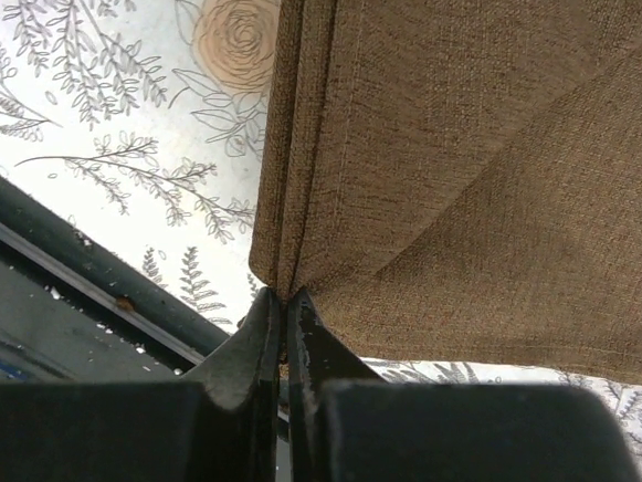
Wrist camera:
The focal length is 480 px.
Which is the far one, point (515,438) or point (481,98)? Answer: It's point (481,98).
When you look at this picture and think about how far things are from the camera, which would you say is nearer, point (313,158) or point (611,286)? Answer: The closer one is point (313,158).
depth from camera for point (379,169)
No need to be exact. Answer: That's 18 cm.
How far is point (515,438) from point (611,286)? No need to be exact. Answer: My estimate is 22 cm.
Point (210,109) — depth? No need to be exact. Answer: Close to 19 cm.
